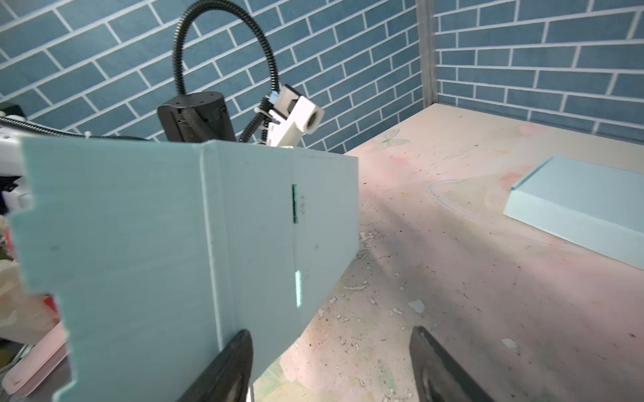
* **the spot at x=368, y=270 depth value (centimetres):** 38.3
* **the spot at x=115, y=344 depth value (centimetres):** 6.1
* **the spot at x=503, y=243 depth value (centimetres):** 33.7
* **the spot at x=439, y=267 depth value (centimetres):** 34.5
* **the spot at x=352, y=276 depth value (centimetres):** 38.5
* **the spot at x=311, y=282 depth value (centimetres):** 15.3
